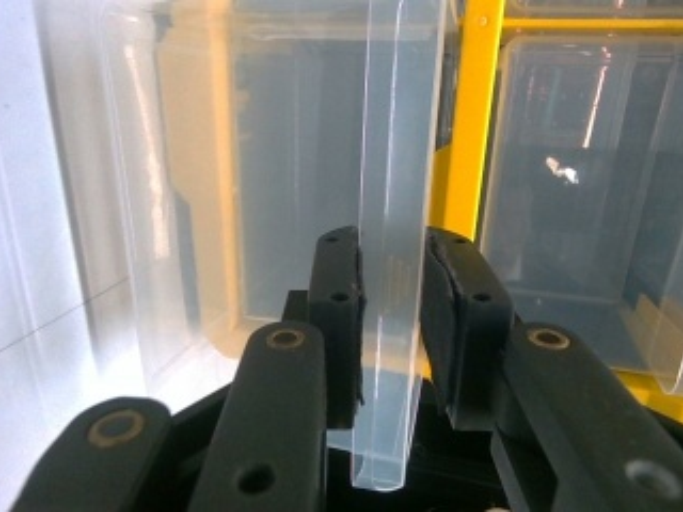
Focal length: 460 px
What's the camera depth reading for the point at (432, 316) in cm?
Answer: 9.1
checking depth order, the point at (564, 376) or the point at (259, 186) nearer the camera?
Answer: point at (564, 376)
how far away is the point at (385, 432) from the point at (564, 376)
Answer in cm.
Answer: 4.6
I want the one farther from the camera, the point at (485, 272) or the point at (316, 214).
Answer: point at (316, 214)
